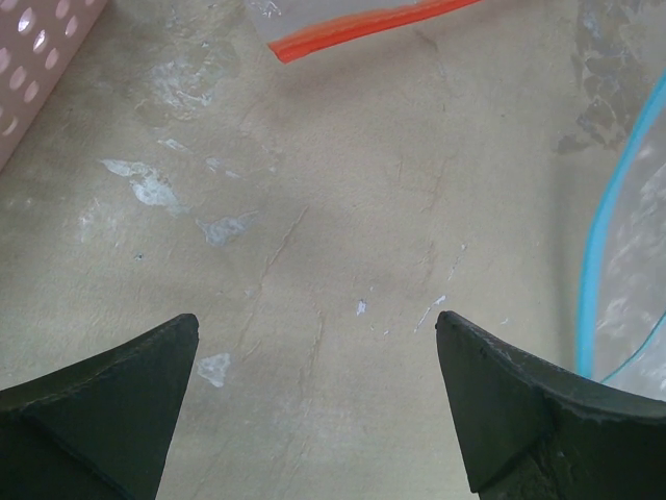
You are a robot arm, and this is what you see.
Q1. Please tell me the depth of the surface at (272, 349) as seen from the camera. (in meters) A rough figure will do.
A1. 0.21

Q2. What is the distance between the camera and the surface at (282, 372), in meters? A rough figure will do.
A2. 0.22

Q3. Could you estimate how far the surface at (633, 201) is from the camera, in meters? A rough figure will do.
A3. 0.32

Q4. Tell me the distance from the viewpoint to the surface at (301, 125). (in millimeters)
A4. 214

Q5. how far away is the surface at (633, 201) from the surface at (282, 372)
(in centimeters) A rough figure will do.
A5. 30

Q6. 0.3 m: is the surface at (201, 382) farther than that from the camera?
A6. No.

